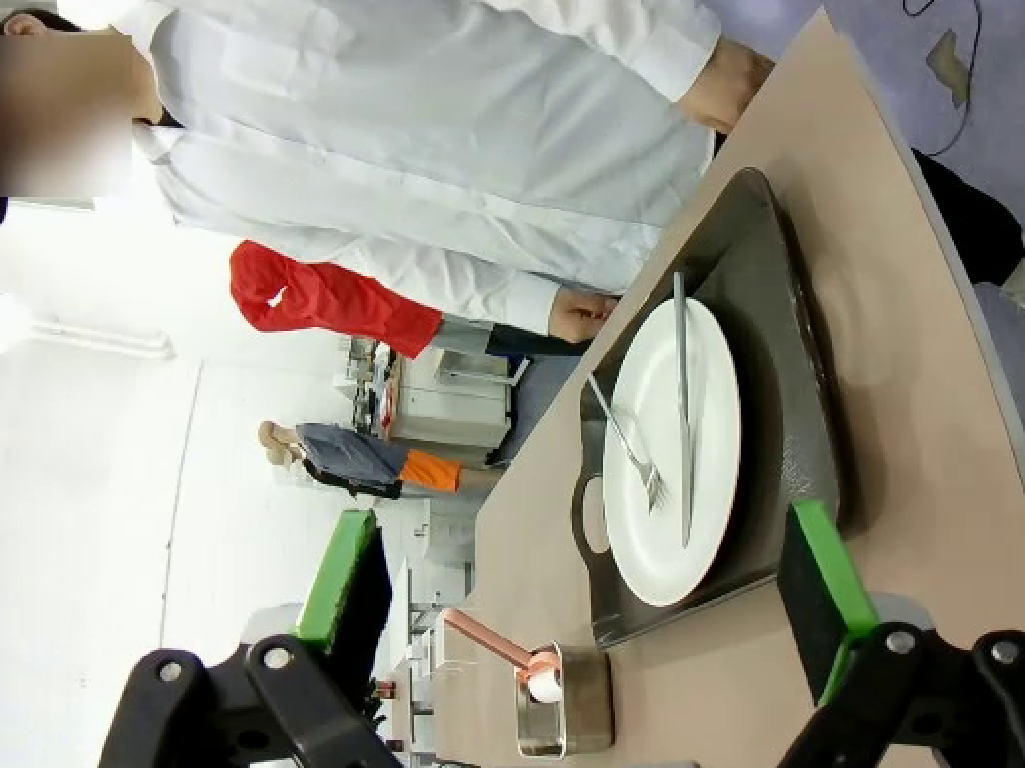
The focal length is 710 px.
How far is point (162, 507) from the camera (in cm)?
461.4
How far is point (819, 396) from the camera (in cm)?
40.5
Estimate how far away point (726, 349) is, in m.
0.520
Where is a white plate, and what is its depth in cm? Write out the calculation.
Position in the image: (659, 570)
Edge pixels: (672, 302), (672, 603)
Apparent size = 603 - 302 = 301 px
True size ≈ 25.4 cm
Depth = focal length × true size / apparent size = 710 × 25.4 / 301 = 59.9 cm
